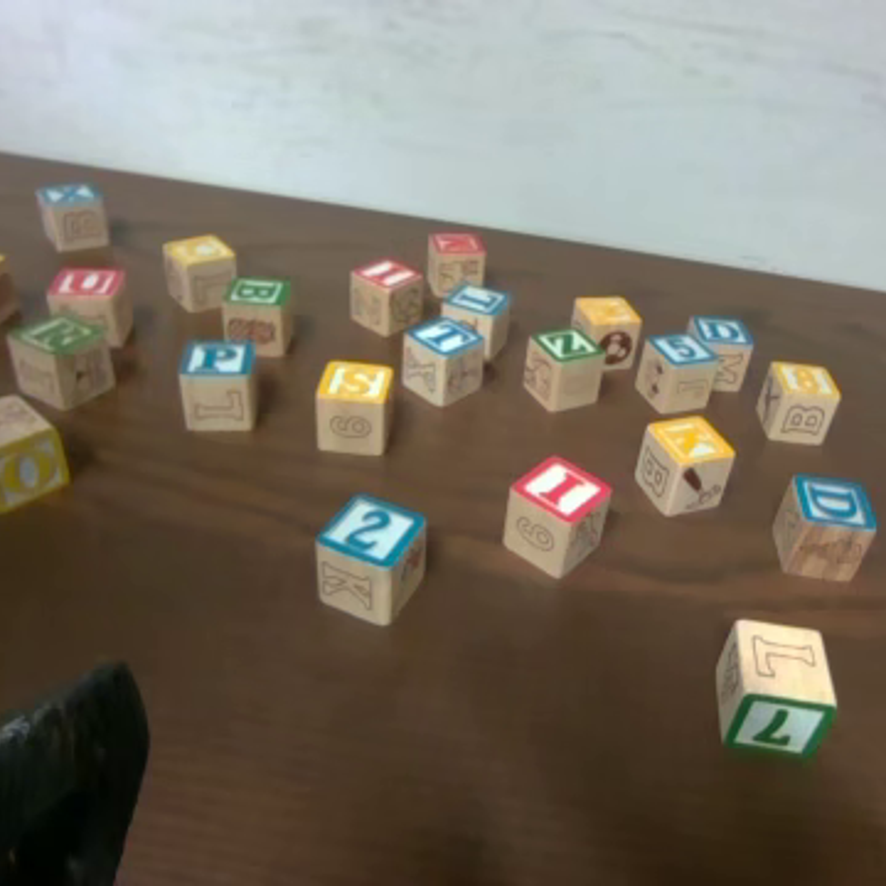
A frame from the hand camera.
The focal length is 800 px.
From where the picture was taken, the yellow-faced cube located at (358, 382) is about 14.0 inches away.
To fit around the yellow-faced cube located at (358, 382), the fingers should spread 1.3 inches.
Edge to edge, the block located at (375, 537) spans 1.5 inches.
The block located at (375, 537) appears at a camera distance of 11.0 inches.
